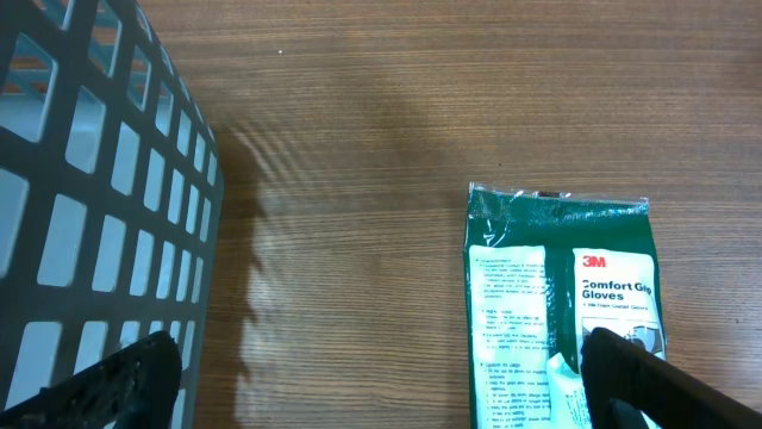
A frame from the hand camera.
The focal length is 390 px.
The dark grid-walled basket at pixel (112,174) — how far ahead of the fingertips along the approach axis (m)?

The dark grid-walled basket at pixel (112,174): 0.064 meters.

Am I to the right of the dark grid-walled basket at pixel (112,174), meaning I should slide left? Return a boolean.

True

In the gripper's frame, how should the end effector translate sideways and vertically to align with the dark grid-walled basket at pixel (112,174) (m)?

Move 0.100 meters to the left and 0.023 meters up.

